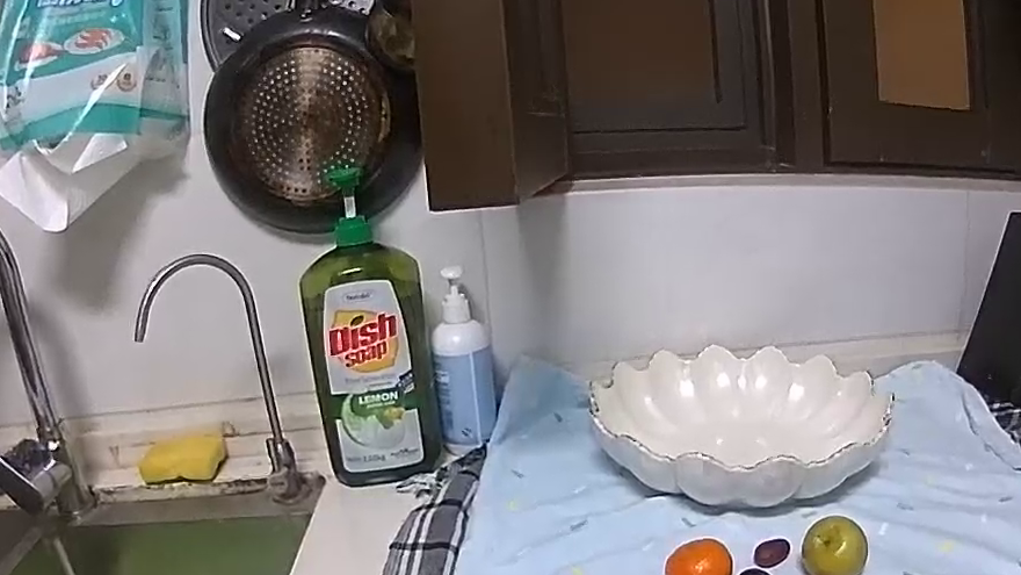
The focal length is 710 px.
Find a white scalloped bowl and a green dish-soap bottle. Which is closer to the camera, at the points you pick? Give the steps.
White scalloped bowl: pixel (725, 431), depth ≈ 70.6 cm
Green dish-soap bottle: pixel (364, 301), depth ≈ 60.8 cm
Comparison: 60.8 < 70.6
Closer to the camera: green dish-soap bottle
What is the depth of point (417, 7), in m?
0.391
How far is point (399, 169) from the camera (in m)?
0.672
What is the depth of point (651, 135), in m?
0.836
